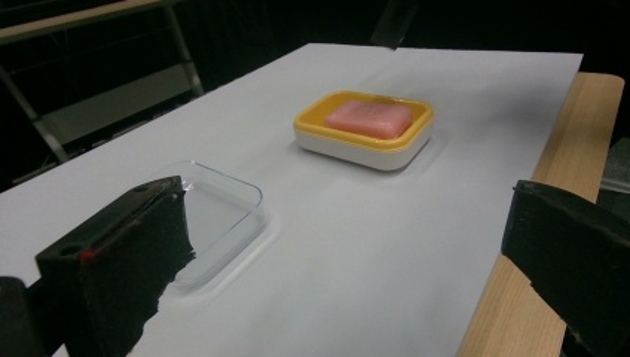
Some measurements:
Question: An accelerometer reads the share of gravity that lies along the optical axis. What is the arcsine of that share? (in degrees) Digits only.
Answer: 36

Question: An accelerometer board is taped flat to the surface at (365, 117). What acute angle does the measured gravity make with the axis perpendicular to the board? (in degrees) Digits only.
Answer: 3

